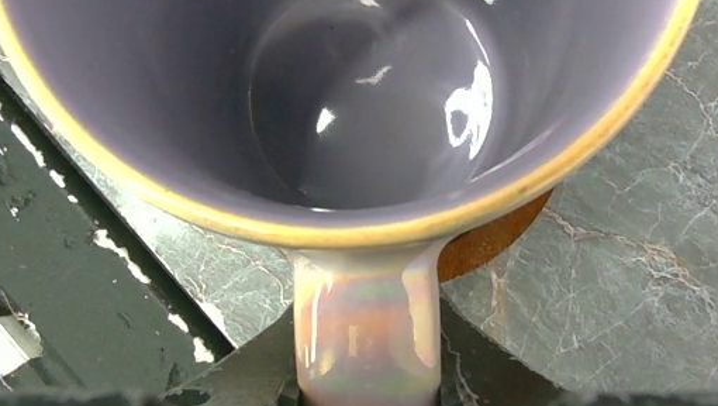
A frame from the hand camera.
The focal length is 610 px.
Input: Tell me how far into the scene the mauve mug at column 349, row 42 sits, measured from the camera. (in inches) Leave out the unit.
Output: 6.8
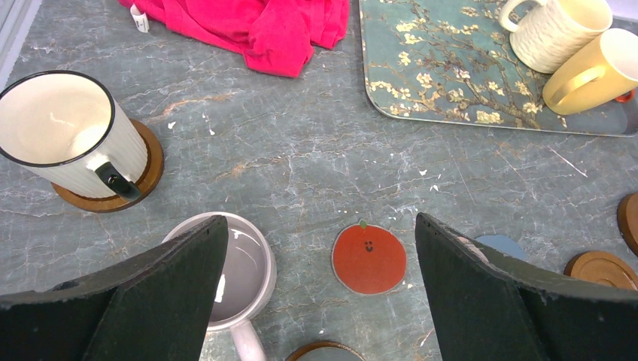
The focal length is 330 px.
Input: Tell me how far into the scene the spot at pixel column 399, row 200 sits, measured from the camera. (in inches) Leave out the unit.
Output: 15.8
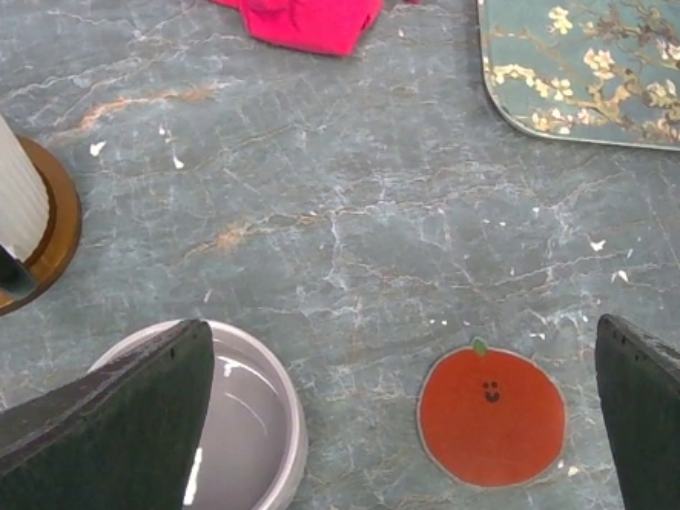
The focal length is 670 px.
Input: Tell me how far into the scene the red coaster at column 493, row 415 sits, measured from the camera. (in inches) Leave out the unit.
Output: 14.6
